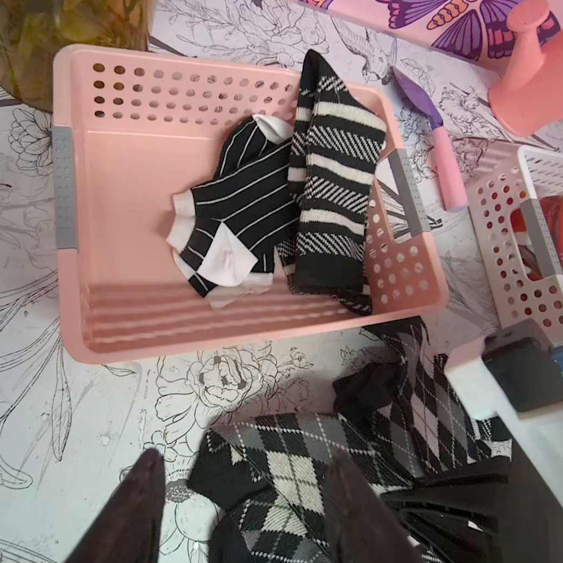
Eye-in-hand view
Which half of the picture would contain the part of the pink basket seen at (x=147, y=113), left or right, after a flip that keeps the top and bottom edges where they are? right
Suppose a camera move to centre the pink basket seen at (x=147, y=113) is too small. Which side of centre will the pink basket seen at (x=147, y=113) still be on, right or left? left
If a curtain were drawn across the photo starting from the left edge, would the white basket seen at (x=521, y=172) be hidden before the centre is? no
